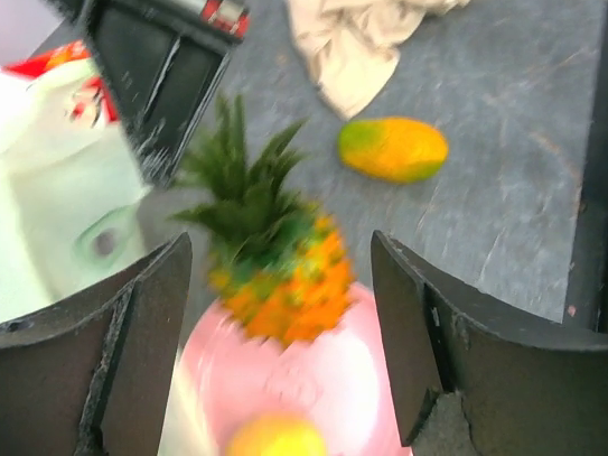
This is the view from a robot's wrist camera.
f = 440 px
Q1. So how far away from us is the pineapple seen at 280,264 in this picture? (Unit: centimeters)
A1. 27.1 cm.

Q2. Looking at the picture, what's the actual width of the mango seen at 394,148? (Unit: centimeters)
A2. 6.5 cm.

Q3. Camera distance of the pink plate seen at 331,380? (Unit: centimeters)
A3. 37.3 cm.

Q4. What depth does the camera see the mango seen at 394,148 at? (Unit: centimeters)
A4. 42.3 cm.

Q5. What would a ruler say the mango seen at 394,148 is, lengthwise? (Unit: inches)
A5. 4.2 in.

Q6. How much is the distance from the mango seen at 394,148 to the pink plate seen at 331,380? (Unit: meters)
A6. 0.219 m.

